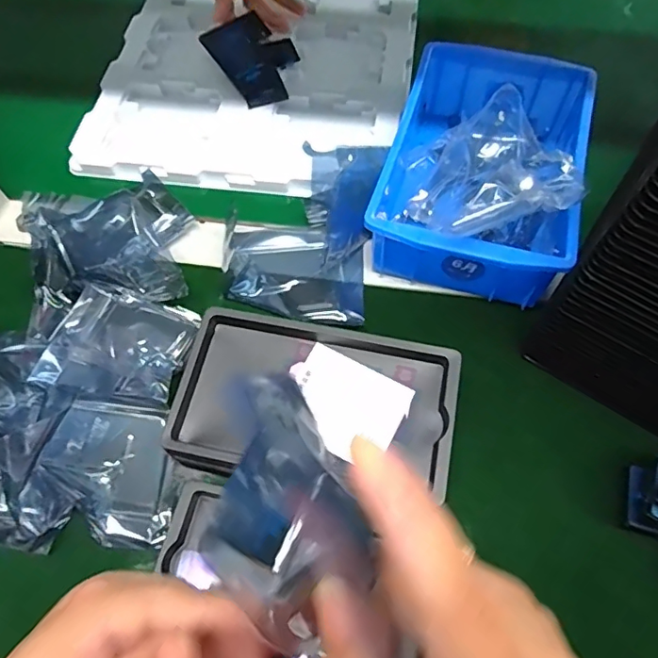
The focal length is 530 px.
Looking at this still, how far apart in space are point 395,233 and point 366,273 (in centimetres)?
6.5

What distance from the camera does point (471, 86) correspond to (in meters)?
0.430

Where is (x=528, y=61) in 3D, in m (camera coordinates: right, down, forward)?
(0.157, -0.210, 0.413)

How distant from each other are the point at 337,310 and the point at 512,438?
0.144 metres

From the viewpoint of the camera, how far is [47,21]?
1.955 ft

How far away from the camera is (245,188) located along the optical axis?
43.6 centimetres

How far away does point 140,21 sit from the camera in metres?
0.531

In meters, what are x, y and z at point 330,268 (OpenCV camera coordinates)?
(0.001, -0.046, 0.394)

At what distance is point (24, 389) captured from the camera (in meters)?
0.347

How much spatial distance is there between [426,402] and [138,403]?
7.25 inches

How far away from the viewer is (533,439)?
327 mm

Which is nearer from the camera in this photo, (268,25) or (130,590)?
(130,590)

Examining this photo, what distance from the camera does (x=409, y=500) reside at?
122 millimetres

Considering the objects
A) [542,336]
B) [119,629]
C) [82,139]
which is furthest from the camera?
[82,139]

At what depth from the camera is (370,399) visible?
0.315 meters

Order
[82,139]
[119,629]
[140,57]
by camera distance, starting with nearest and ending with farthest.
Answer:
1. [119,629]
2. [82,139]
3. [140,57]

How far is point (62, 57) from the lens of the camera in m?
0.586

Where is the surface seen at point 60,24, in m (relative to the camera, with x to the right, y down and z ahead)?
(-0.305, -0.346, 0.598)

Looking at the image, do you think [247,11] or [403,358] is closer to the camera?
[403,358]

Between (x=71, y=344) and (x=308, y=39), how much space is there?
14.79 inches

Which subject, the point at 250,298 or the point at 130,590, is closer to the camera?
the point at 130,590

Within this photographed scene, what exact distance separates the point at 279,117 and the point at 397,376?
0.909 ft

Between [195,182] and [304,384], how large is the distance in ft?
0.727
